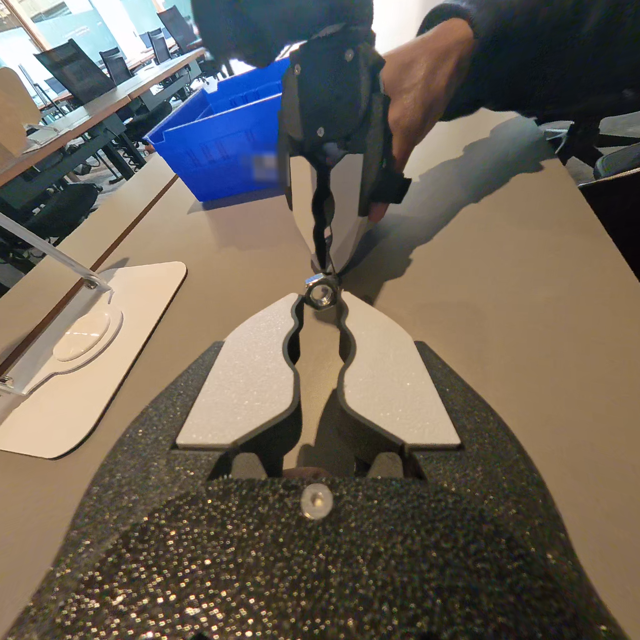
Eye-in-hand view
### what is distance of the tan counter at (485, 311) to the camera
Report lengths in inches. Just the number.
7.6

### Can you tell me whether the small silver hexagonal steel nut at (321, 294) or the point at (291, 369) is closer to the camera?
point at (291, 369)

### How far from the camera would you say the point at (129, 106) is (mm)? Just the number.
1947

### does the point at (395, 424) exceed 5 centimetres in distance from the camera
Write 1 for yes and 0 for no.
1

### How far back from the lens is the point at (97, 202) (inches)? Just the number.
119.0

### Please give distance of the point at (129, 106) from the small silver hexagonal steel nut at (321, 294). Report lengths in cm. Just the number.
275.0

